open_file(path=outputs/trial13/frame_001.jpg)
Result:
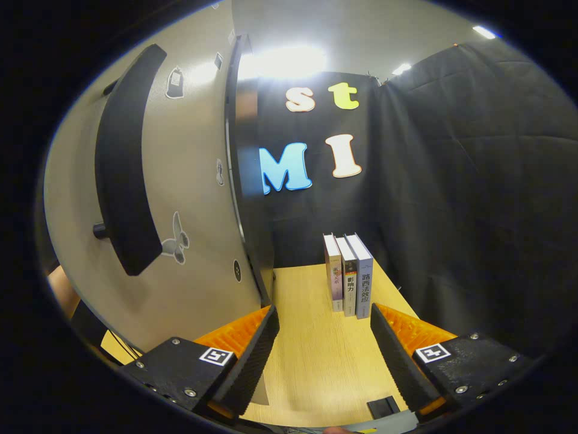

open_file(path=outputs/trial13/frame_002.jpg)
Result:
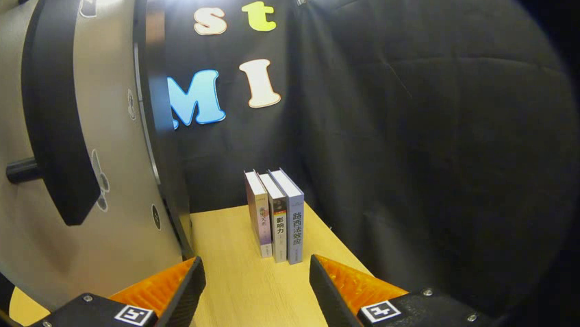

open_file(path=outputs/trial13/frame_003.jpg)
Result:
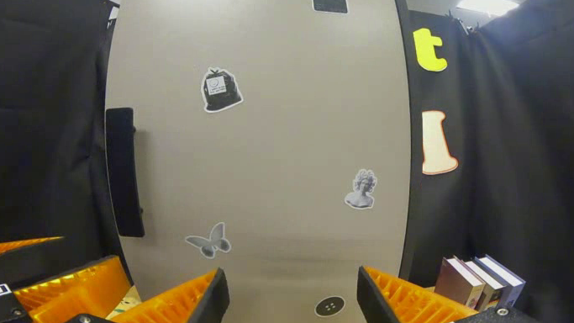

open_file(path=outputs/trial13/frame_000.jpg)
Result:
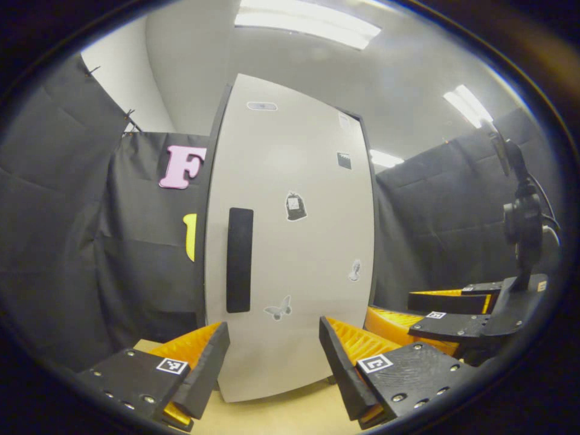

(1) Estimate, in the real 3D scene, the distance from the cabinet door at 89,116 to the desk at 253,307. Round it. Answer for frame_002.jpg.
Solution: 47 centimeters.
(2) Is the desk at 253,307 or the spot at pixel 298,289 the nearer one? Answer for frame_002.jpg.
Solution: The desk at 253,307.
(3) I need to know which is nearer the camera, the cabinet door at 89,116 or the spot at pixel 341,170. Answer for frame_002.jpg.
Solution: The cabinet door at 89,116.
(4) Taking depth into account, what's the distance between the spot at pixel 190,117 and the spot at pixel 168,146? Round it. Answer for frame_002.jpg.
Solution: 55 centimeters.
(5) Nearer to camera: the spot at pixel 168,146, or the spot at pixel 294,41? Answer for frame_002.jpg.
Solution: The spot at pixel 168,146.
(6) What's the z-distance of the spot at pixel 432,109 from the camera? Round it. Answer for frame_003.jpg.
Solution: 99 centimeters.
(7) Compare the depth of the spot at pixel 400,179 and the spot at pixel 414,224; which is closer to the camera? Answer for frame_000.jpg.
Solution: The spot at pixel 414,224.
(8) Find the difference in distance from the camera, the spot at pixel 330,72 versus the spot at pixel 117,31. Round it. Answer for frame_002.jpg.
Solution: 78 centimeters.
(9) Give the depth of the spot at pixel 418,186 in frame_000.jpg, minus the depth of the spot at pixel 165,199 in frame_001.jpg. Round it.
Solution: 98 centimeters.
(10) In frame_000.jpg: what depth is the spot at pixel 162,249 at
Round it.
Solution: 80 centimeters.
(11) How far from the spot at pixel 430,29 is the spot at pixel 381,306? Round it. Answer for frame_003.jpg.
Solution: 152 centimeters.
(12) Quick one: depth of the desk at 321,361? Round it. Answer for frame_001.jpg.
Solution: 31 centimeters.
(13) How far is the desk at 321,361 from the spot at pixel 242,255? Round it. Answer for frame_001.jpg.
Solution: 33 centimeters.
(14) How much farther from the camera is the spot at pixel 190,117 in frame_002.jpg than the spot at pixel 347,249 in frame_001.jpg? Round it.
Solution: 45 centimeters.
